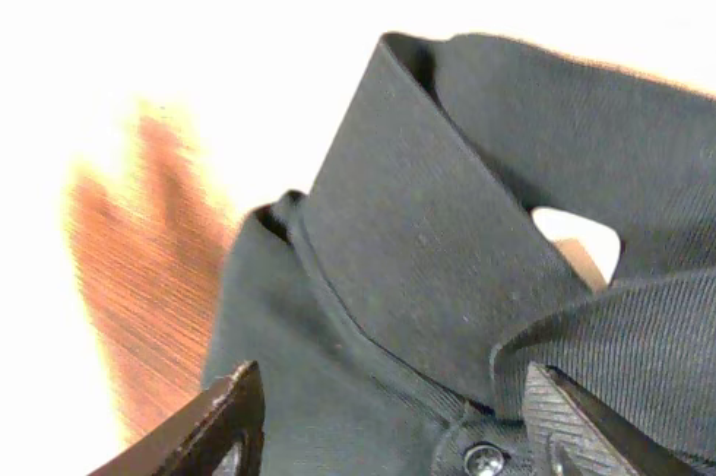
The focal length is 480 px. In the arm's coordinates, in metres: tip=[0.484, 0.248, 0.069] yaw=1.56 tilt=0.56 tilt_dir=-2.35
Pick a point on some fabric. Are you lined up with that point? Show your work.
Fabric: pixel (402, 291)
Going straight down, the gripper lands at: (469, 328)
Error right in the picture: about -0.023 m
Error up in the picture: about 0.009 m
Picture right, in the arm's axes = (cos(yaw), sin(yaw)) = (cos(1.56), sin(1.56)) = (0.011, 1.000)
Picture up, in the arm's axes = (-sin(yaw), cos(yaw)) = (-1.000, 0.011)
Move = error right * picture right + error up * picture up = -0.023 * (0.011, 1.000) + 0.009 * (-1.000, 0.011) = (-0.009, -0.023) m
New position = tip + move = (0.484, 0.248) + (-0.009, -0.023) = (0.475, 0.225) m
Distance to move = sqrt((-0.009)^2 + (-0.023)^2) = 0.025 m
Lined up (within 0.02 m)? 0.025 >= 0.02, so no
